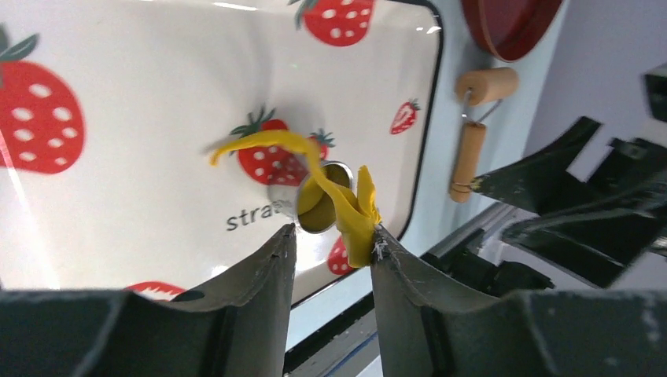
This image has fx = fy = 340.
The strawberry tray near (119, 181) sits 185 millimetres from the camera.
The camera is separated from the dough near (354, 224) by 134 millimetres.
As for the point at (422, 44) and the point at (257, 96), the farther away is the point at (422, 44).
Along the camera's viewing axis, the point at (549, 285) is 524 millimetres out.
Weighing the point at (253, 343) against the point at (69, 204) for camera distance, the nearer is the point at (253, 343).
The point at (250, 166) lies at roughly 242 millimetres from the camera.
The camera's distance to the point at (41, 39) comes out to 143 millimetres.
